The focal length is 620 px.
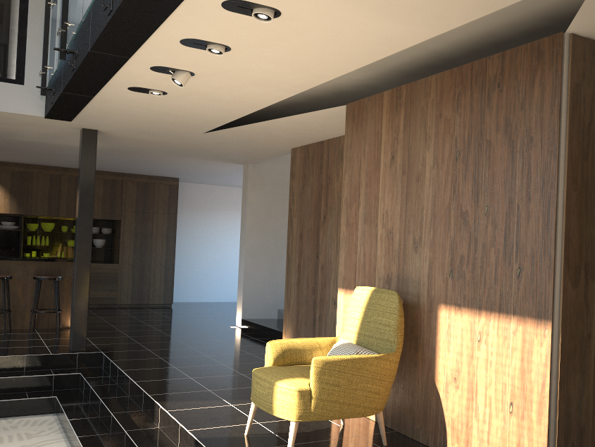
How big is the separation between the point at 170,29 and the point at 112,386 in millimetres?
4138

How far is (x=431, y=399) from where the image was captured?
440 centimetres

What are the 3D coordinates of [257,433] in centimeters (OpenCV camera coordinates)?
(-29, 154, 458)

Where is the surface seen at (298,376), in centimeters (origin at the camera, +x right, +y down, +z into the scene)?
(1, 103, 419)

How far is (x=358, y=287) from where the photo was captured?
16.1 feet

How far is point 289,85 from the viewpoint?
514cm

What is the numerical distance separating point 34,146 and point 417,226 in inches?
272

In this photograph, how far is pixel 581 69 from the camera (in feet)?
11.9

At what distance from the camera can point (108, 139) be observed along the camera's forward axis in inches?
332

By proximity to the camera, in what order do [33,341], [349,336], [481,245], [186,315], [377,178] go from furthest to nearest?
1. [186,315]
2. [33,341]
3. [377,178]
4. [349,336]
5. [481,245]

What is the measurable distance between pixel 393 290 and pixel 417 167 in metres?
0.97

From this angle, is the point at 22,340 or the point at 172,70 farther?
the point at 22,340

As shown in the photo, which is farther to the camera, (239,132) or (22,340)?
(22,340)

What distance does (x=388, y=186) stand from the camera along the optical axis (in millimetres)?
5024

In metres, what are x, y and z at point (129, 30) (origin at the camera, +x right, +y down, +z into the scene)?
(-1.05, -1.20, 3.94)

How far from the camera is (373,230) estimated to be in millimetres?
5176

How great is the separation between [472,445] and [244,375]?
3.07 m

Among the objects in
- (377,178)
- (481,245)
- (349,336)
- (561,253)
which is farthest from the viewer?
(377,178)

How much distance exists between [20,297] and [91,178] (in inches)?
104

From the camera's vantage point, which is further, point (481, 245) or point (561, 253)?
point (481, 245)

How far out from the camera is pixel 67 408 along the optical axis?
636cm

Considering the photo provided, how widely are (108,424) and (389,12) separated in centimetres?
435

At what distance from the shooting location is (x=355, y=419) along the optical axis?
503 centimetres
